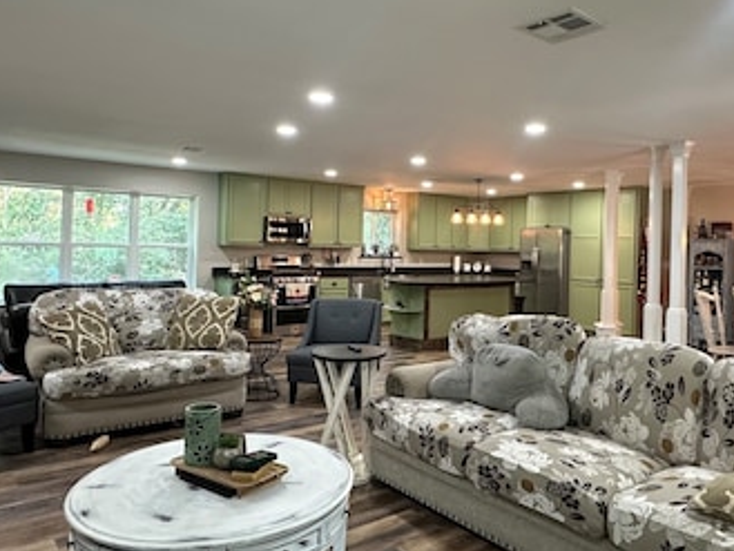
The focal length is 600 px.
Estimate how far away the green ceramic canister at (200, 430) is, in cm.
225.4
